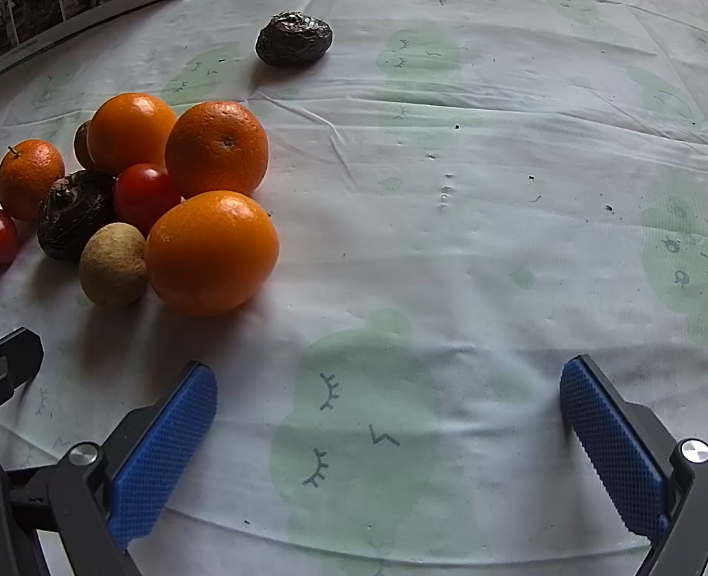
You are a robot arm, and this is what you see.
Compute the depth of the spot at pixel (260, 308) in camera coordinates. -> 13.0 centimeters
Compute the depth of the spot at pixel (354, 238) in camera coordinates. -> 14.1 centimeters
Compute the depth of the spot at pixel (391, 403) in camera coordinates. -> 11.2 centimeters
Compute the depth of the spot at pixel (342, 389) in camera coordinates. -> 11.6 centimeters
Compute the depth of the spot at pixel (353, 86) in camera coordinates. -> 18.6 centimeters
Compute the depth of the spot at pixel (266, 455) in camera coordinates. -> 10.8 centimeters
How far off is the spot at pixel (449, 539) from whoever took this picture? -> 9.2 centimeters
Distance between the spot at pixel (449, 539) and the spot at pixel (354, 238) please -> 9.7 centimeters
